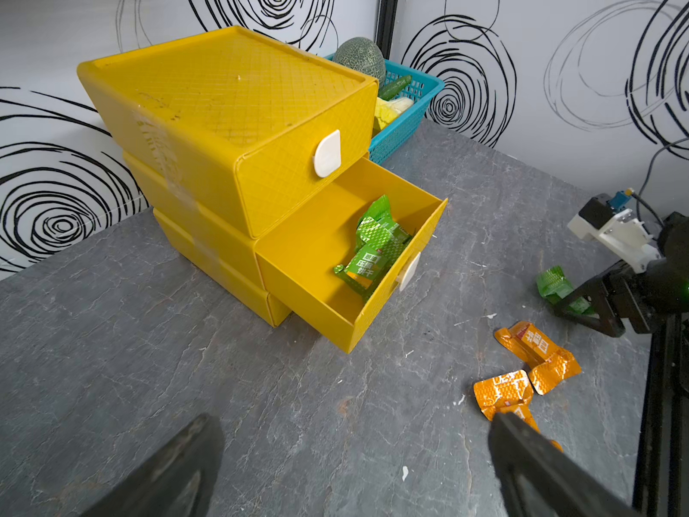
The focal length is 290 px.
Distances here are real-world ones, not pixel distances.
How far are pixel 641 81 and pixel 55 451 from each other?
959mm

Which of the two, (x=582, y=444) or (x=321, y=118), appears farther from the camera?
(x=582, y=444)

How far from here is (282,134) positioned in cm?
21.8

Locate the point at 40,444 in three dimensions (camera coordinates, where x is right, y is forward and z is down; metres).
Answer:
(-0.289, 0.283, 0.166)

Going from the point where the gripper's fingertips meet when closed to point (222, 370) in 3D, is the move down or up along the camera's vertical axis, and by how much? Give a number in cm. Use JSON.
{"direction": "down", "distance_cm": 6.9}

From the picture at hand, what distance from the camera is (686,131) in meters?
0.497

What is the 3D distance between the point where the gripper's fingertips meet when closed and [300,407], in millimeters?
246

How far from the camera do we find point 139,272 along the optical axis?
16.01 inches

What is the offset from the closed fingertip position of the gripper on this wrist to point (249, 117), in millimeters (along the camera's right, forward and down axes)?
(-80, 141, -158)

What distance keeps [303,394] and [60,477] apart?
0.224m

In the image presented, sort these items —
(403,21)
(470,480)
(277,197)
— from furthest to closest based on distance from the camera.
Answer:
1. (403,21)
2. (470,480)
3. (277,197)

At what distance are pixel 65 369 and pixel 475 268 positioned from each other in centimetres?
53.5

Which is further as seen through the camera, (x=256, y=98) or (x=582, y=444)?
(x=582, y=444)

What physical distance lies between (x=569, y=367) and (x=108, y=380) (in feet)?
1.754

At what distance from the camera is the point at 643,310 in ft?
0.993

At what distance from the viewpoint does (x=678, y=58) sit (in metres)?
0.463

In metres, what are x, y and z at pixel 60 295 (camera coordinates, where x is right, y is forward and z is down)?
(-0.360, 0.379, 0.044)

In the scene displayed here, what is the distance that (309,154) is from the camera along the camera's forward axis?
25.7cm

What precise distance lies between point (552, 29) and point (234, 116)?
0.652 metres

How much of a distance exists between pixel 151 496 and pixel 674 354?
1.912 ft

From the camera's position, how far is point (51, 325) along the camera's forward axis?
354mm

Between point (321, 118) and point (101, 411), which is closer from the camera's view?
point (321, 118)

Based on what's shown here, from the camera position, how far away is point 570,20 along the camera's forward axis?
0.522 metres

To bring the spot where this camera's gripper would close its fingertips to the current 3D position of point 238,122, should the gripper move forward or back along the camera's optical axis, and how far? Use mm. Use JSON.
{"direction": "forward", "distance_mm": 135}

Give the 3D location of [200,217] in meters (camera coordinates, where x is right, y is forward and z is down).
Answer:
(-0.141, 0.288, -0.037)

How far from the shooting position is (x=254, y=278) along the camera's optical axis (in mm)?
296

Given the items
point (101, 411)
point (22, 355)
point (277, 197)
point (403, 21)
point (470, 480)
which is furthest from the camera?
point (403, 21)
